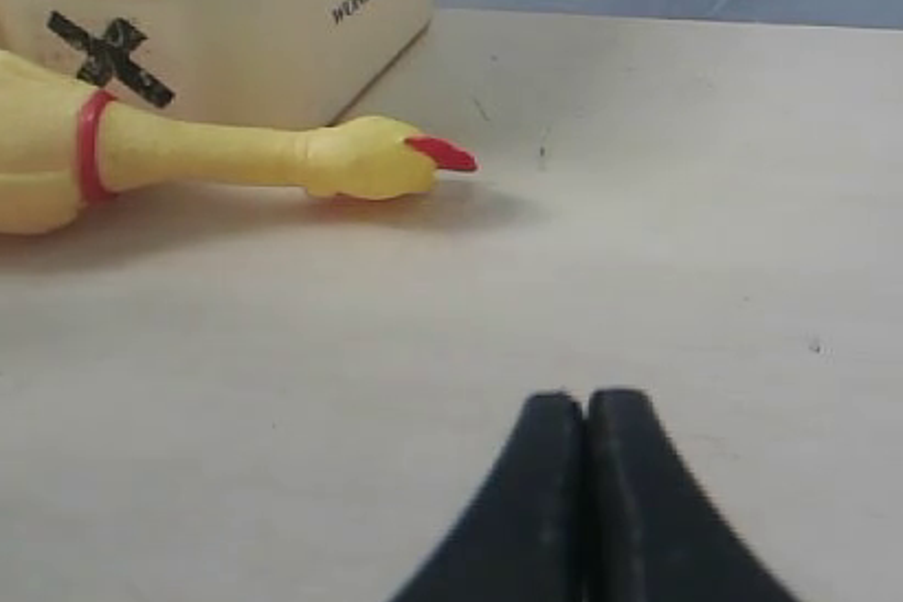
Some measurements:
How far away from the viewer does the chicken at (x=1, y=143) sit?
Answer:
Around 17.7 inches
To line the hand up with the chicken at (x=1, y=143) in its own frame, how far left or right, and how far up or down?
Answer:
Left 9.3 inches; down 2.8 inches
